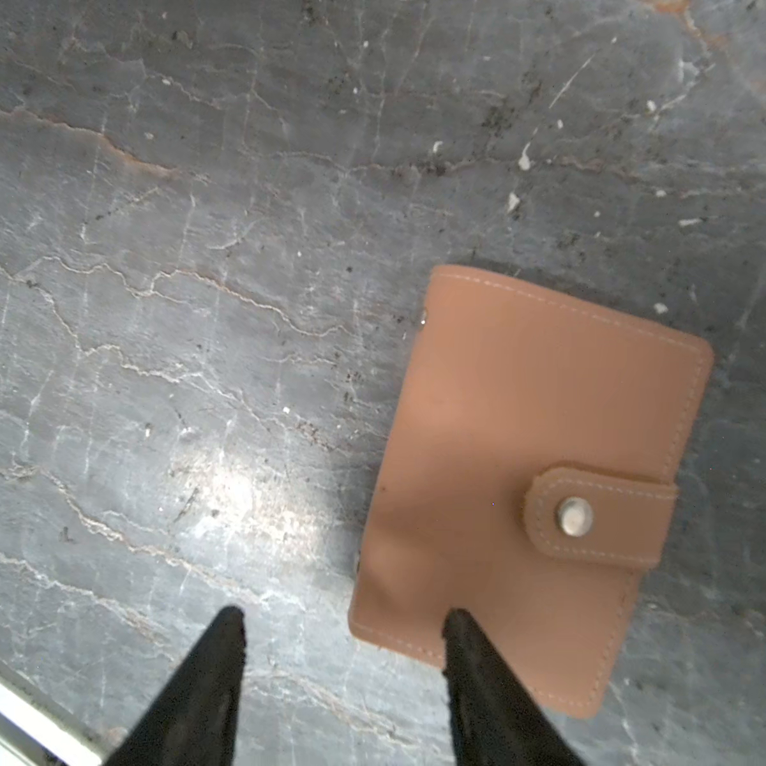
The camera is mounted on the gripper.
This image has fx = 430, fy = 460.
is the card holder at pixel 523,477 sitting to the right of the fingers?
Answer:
yes
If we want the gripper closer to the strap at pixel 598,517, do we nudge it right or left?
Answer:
right
